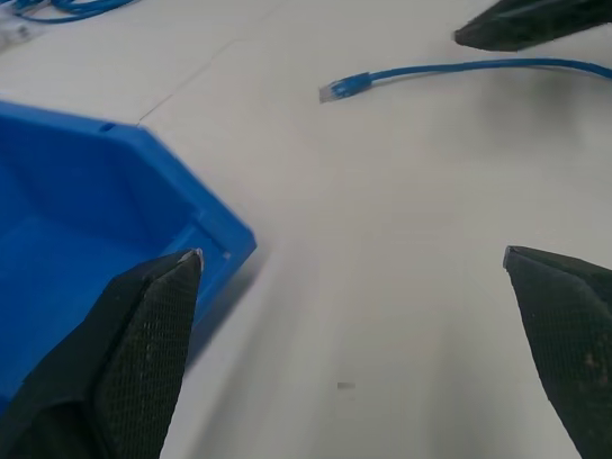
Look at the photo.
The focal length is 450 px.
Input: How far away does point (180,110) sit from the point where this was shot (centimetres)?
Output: 35.6 cm
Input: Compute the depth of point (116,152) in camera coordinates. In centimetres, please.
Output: 17.7 cm
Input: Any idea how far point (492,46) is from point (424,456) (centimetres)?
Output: 17.4 cm
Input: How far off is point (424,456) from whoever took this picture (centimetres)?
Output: 14.2 cm
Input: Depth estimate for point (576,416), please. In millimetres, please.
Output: 74 mm
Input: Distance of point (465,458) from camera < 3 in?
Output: No
